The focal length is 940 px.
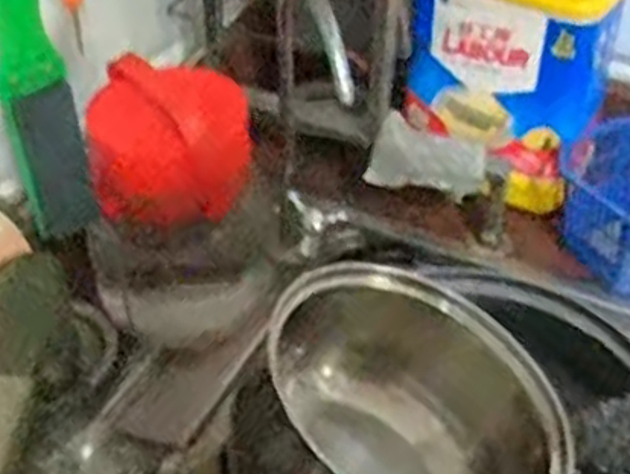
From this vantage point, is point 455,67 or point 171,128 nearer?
point 171,128

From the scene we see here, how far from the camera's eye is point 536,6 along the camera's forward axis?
0.630m

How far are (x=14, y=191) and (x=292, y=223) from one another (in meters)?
0.201

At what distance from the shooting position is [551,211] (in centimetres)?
73.4

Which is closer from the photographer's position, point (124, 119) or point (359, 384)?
point (124, 119)

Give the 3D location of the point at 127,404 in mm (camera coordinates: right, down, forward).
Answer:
(-119, 106, 614)

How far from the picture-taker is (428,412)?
589 mm

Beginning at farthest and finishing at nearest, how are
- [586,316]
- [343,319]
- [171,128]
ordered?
[586,316] > [343,319] > [171,128]

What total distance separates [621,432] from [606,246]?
0.482 feet

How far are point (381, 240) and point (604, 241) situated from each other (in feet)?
0.543

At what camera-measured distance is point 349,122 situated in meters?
0.697

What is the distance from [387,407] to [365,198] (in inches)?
7.48

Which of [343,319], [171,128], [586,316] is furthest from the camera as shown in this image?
[586,316]

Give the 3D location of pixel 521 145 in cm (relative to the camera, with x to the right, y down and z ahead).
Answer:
(15.8, -7.0, 71.3)

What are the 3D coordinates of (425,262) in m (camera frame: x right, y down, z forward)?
(0.083, 0.019, 0.703)

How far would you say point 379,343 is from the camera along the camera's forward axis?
0.590m

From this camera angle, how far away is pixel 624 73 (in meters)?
0.775

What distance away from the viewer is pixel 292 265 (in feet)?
2.186

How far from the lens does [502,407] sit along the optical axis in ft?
1.869

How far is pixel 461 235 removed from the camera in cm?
71.5

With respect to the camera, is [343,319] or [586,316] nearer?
[343,319]

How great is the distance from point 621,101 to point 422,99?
0.175m

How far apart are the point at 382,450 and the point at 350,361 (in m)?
0.057
